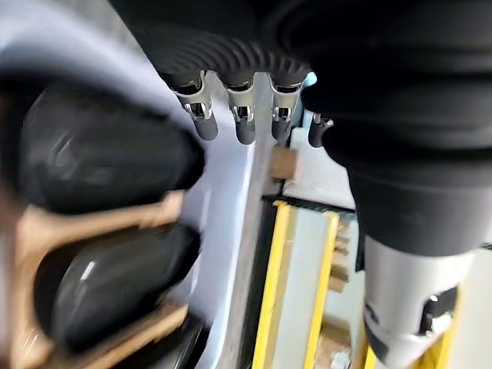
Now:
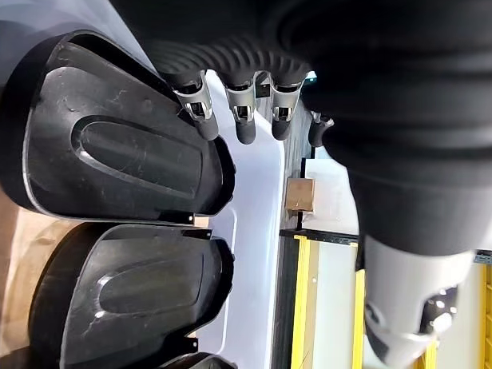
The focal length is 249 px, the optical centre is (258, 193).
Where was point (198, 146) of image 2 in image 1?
[169, 141]
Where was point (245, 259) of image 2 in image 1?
[213, 234]
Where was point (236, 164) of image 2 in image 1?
[207, 151]
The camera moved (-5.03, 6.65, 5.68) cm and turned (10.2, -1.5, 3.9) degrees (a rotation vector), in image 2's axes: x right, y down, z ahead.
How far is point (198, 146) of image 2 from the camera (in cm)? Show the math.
In image 1: (169, 141)
Lens distortion: small
With the camera's turn undone = (169, 141) rotated by (-10.2, 1.5, -3.9) degrees = (176, 192)
Shift in y = 192 − 146 = 46 px
Pixels from centre = 192 − 193 = -1 px
Depth = (focal length × move down − pixels from centre × move ahead) / shift = (249 × 6.65 − (-1) × 5.68) / 46 = (1655.85 − (-5.68)) / 46 = 1661.53 / 46 = 36.1 cm
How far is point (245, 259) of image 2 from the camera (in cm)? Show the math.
In image 1: (213, 234)
Lens distortion: small
With the camera's turn undone = (213, 234) rotated by (-10.2, 1.5, -3.9) degrees = (222, 284)
Shift in y = 284 − 259 = 25 px
Pixels from centre = 284 − 193 = 91 px
Depth = (focal length × move down − pixels from centre × move ahead) / shift = (249 × 6.65 − 91 × 5.68) / 25 = (1655.85 − 516.88) / 25 = 1138.97 / 25 = 45.6 cm
